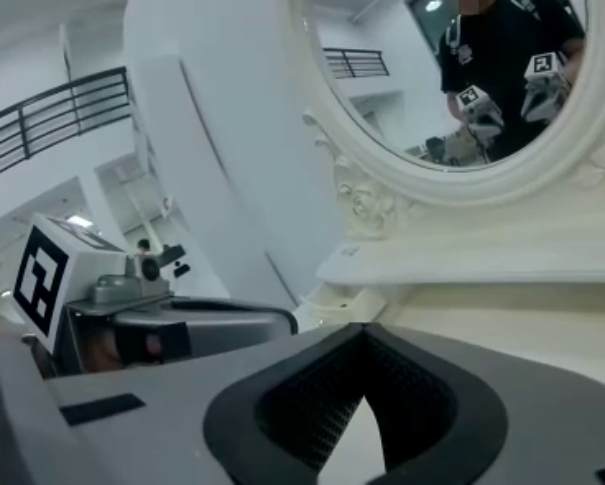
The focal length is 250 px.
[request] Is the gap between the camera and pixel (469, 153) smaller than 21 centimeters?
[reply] no
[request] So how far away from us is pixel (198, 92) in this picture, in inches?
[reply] 39.8 inches
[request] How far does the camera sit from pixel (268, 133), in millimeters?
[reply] 741 millimeters
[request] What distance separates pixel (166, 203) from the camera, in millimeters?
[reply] 1442 millimeters
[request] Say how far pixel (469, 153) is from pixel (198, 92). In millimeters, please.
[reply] 1155 millimeters
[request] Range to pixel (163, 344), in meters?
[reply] 0.136 meters
